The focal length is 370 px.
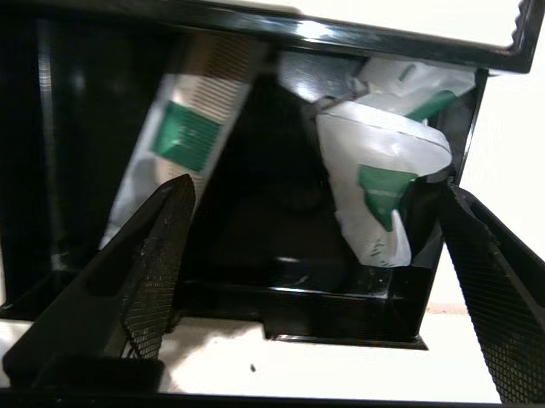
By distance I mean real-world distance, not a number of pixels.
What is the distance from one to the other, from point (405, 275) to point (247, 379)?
0.13 meters

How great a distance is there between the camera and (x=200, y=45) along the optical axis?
186mm

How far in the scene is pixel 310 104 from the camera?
20.1 centimetres

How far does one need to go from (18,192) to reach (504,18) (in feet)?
0.75

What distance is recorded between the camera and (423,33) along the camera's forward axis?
141 millimetres

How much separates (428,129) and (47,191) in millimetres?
196

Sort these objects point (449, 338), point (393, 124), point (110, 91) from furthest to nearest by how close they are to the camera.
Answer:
point (449, 338)
point (110, 91)
point (393, 124)

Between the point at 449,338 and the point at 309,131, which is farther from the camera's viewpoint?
the point at 449,338

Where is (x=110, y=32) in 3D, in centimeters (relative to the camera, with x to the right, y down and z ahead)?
(-7.9, -8.4, 18.3)

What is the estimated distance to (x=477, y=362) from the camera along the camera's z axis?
9.81 inches

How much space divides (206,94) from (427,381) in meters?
0.24

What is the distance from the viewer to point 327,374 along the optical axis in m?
0.25

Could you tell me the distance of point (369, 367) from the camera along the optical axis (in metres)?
0.25

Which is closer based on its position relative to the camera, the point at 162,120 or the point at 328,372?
the point at 162,120

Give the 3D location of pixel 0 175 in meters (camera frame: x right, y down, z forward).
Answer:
(-0.125, -0.013, 0.174)

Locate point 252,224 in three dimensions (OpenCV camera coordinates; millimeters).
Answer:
(-11, 11, 214)

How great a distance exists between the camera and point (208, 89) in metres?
0.19

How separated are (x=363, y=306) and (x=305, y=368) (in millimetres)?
66

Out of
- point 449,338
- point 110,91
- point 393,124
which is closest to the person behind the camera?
point 393,124

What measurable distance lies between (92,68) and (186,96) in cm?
4.8

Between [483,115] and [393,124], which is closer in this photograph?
[393,124]

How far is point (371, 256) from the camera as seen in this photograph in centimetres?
19.3

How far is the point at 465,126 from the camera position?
16.9cm
